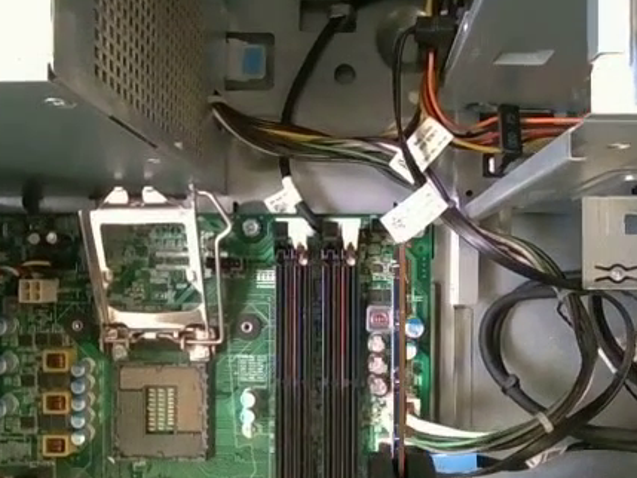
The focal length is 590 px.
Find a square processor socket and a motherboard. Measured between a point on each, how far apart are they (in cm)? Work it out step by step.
Square processor socket: at (161, 416), depth ≈ 25.8 cm
Motherboard: at (95, 432), depth ≈ 25.9 cm
Gap in the image plane ≈ 3.0 cm
Depth gap = 25.9 − 25.8 = 0.1 cm
Distance = √(gap in the image plane² + depth gap²) = √(3.0² + 0.1²) = 3.0 cm
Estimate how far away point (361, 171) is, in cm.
26.8
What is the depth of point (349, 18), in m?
0.265
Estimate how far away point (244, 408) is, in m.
0.259
